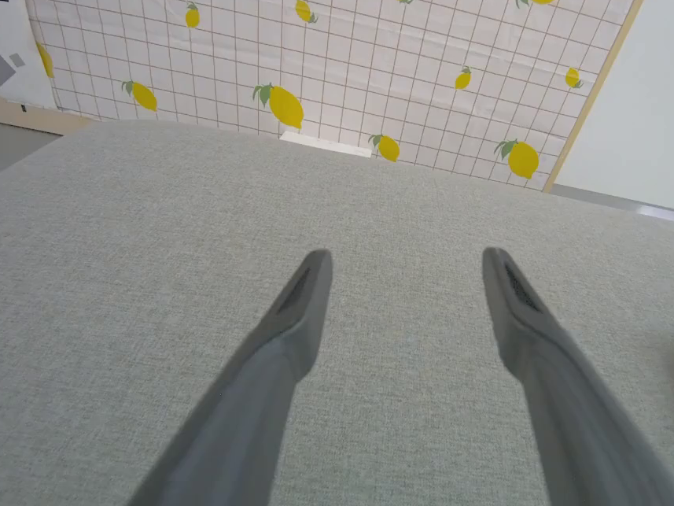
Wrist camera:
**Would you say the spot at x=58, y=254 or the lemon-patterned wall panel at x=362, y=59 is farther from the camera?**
The lemon-patterned wall panel at x=362, y=59

